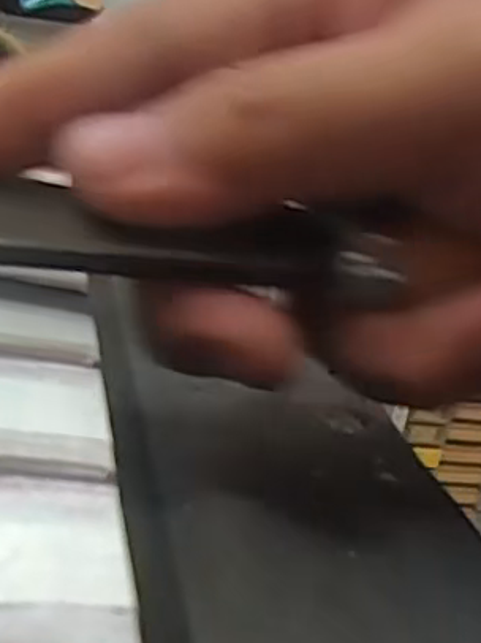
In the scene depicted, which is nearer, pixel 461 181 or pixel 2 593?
pixel 2 593

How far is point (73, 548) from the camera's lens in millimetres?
80

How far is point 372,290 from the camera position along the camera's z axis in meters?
0.133

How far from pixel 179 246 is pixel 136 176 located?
0.040 ft

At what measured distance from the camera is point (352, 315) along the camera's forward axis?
134mm

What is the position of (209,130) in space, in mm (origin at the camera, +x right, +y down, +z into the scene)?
(-4, -27, 122)

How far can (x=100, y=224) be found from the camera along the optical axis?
0.414 ft

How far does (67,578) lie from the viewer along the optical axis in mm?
76

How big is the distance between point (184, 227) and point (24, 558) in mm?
61

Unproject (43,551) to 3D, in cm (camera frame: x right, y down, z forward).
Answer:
(-1.7, 2.0, 7.8)

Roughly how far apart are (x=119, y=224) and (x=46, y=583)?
0.206ft

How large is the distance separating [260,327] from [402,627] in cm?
4.6

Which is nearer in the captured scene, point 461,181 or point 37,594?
point 37,594

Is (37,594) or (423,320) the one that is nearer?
(37,594)

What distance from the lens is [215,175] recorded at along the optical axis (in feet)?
0.400

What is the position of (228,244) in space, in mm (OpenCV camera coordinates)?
(-2, -11, 128)

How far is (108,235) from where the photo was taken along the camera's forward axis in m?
0.126

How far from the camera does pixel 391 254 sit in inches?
5.26

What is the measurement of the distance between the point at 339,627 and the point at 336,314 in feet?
0.145

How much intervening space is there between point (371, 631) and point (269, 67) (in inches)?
3.15

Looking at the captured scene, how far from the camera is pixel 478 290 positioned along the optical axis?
4.96 inches
